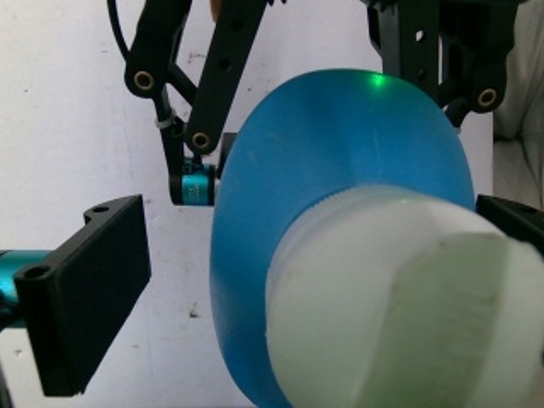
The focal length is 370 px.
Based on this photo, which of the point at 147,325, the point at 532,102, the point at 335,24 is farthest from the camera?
the point at 532,102

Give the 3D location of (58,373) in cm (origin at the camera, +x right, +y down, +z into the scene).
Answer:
(-3.9, 3.1, 6.7)

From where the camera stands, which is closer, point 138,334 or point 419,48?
point 419,48

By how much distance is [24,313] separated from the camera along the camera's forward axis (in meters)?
0.064

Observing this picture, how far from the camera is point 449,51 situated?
121mm

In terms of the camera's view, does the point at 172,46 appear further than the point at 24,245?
No

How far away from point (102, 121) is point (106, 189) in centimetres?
5.5

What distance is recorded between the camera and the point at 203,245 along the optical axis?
310 millimetres

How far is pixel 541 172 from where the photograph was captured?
0.422 metres

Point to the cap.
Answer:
[408,306]

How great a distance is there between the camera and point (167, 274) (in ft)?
1.023

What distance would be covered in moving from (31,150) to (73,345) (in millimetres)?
291

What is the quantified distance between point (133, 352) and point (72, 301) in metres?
0.285

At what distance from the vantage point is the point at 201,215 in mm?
307

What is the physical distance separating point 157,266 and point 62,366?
0.826 ft

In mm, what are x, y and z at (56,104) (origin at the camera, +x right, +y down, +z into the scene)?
(-174, -80, 298)

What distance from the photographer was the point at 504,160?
1.494 ft

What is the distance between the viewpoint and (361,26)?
0.968 ft
